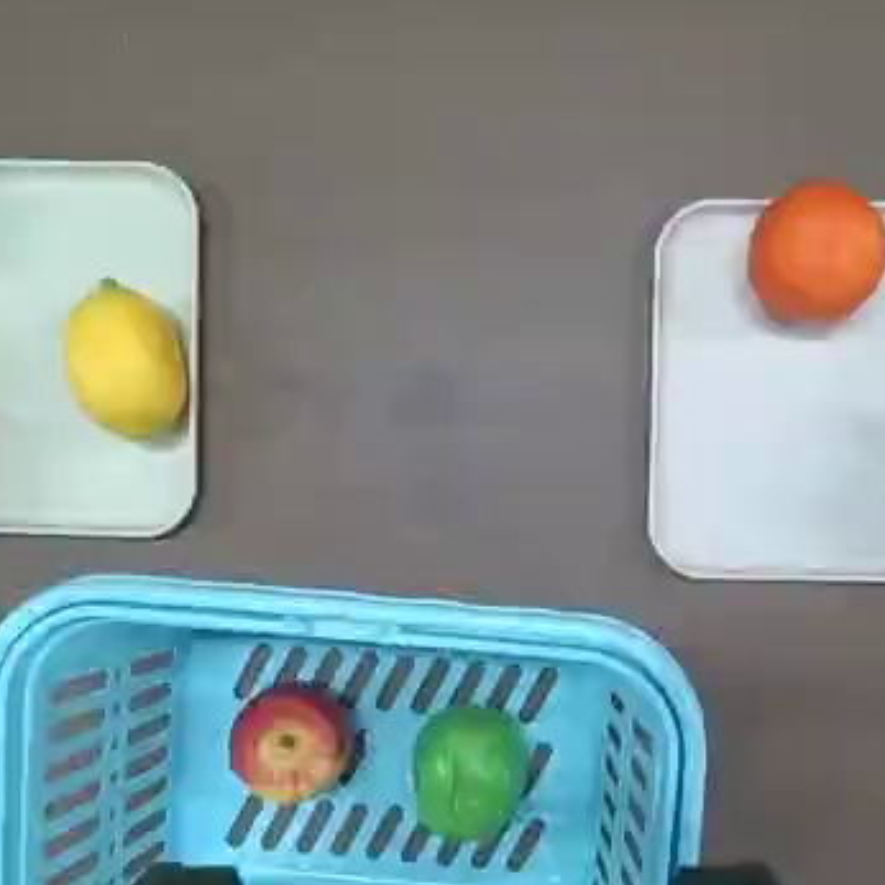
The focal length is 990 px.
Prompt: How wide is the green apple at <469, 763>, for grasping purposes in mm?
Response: Approximately 66 mm

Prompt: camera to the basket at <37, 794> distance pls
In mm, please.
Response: Approximately 454 mm

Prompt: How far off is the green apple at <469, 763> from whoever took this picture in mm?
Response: Approximately 532 mm

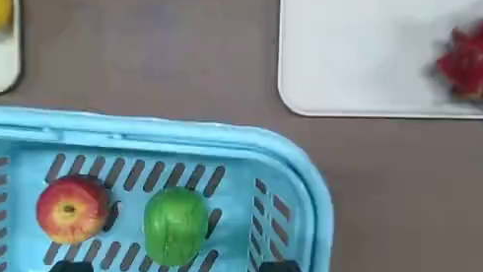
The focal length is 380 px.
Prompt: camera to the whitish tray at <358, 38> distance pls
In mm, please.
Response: Approximately 392 mm

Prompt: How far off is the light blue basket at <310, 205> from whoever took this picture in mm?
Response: Approximately 237 mm

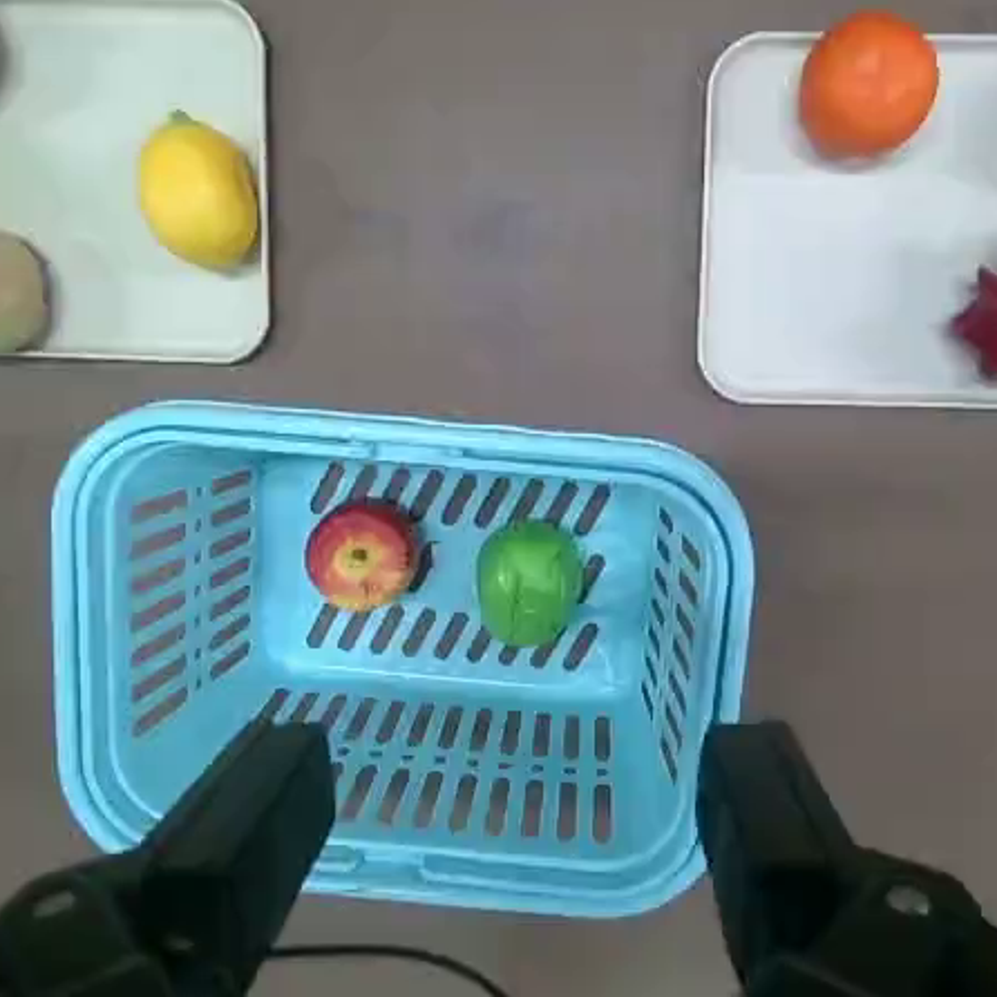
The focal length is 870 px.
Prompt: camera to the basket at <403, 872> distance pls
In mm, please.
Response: Approximately 426 mm

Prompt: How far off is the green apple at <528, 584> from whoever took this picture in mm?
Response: Approximately 500 mm

